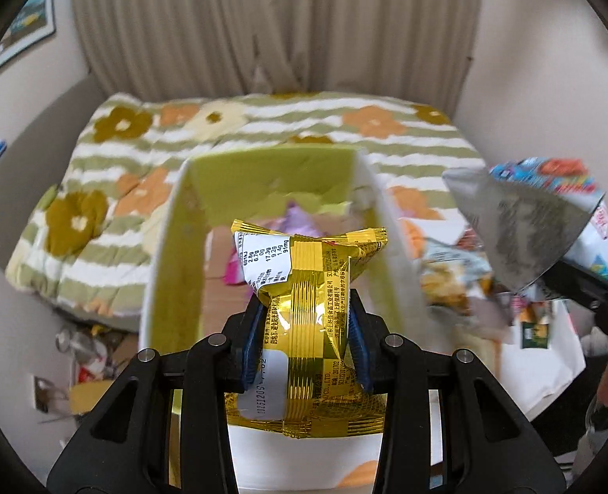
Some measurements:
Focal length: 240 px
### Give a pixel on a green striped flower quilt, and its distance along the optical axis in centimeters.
column 110, row 159, 63.3 centimeters

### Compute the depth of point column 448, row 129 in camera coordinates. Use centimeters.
90.0 centimeters, roughly.

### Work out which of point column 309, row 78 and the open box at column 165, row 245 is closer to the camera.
The closer one is the open box at column 165, row 245.

